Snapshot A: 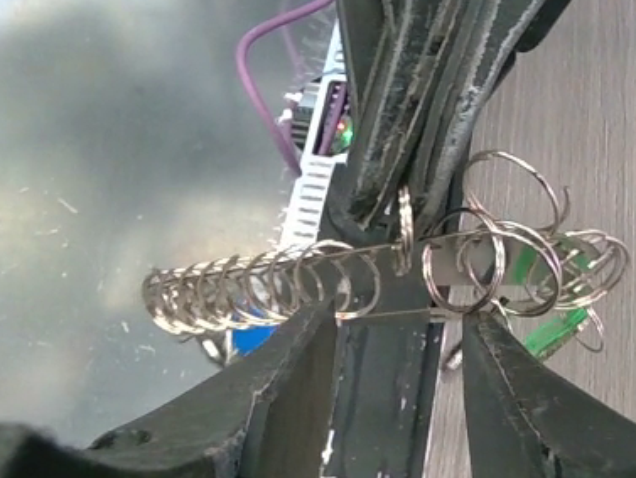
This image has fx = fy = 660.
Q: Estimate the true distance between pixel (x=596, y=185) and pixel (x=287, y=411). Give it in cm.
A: 51.1cm
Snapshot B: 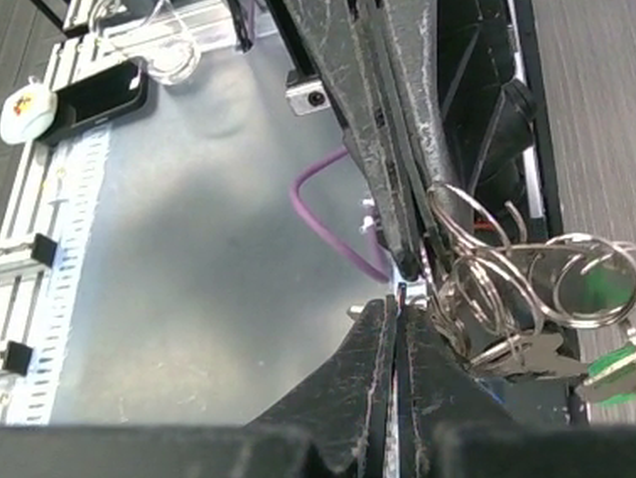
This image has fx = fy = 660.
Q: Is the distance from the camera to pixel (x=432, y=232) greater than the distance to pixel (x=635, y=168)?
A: no
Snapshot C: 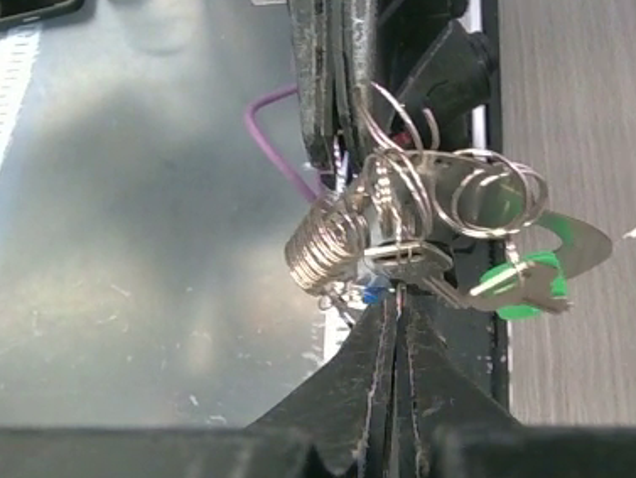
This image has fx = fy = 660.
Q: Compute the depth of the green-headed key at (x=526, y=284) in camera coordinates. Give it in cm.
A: 16.0cm
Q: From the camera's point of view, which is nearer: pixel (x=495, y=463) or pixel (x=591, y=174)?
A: pixel (x=495, y=463)
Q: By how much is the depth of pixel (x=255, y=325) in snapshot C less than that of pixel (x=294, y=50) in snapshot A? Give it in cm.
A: 8.7cm
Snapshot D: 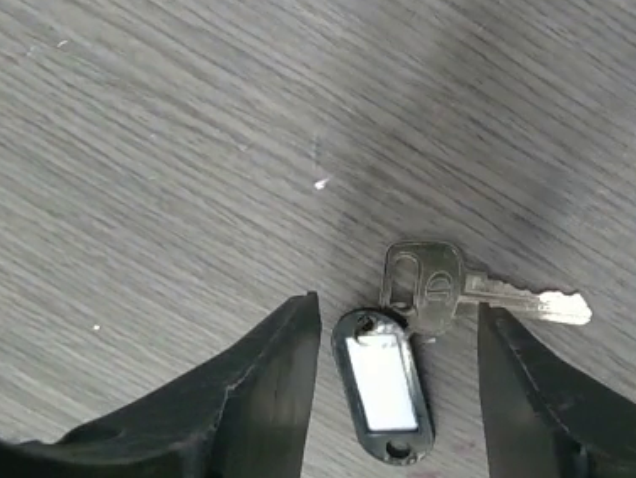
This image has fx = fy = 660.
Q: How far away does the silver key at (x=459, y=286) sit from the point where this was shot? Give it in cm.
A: 16.3cm
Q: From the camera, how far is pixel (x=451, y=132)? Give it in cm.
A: 15.1cm
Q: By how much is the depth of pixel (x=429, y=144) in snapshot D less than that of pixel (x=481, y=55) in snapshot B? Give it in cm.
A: 4.5cm
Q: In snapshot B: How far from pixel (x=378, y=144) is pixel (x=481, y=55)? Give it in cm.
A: 6.2cm
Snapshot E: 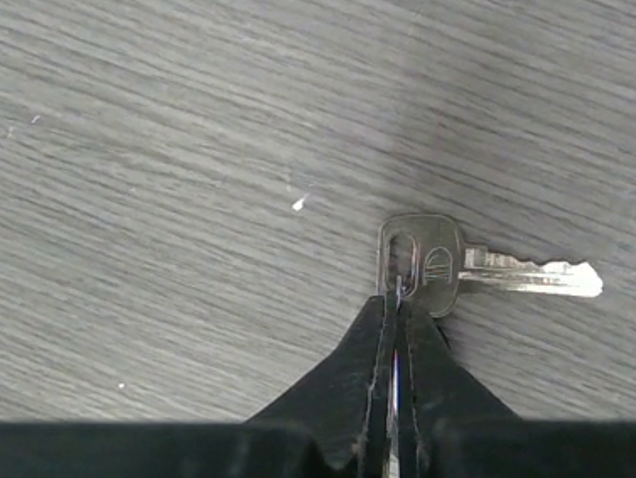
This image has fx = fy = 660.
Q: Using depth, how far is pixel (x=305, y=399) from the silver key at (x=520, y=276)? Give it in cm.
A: 8.0cm
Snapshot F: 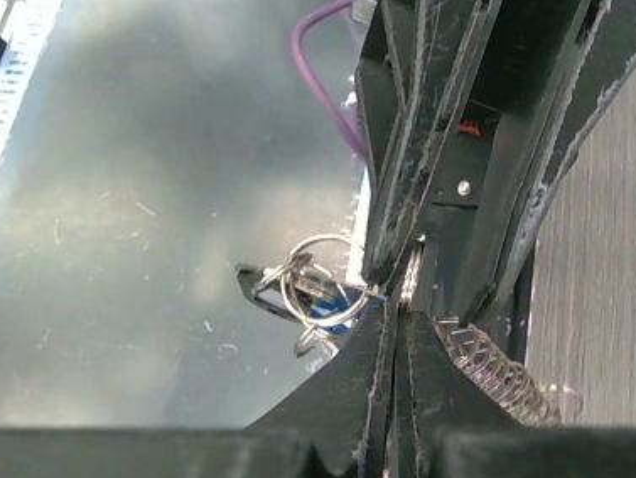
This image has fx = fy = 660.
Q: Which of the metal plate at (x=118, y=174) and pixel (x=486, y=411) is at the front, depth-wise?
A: pixel (x=486, y=411)
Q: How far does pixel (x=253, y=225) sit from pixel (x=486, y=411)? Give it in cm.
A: 46.7cm
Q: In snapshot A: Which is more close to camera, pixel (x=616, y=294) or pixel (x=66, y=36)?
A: pixel (x=616, y=294)
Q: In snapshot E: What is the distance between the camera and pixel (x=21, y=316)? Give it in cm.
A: 19.6cm
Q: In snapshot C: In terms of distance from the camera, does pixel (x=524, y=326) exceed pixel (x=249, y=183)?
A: no
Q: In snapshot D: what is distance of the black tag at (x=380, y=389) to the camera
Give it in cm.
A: 17.4cm
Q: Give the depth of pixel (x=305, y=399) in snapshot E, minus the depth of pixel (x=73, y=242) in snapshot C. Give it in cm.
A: -52.7cm
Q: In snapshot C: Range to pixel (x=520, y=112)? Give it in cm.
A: 55.2cm
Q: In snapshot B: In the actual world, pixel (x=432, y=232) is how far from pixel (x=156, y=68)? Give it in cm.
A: 68.3cm
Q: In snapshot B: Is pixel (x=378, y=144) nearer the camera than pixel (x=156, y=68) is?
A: yes
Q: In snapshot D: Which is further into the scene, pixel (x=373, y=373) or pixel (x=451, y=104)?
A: pixel (x=373, y=373)
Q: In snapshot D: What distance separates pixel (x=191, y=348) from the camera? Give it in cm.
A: 18.7cm
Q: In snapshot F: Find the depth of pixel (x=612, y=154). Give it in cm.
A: 49.5cm
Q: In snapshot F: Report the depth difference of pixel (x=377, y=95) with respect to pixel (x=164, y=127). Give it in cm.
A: -41.5cm
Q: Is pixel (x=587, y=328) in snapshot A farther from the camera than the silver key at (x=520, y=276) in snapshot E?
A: yes
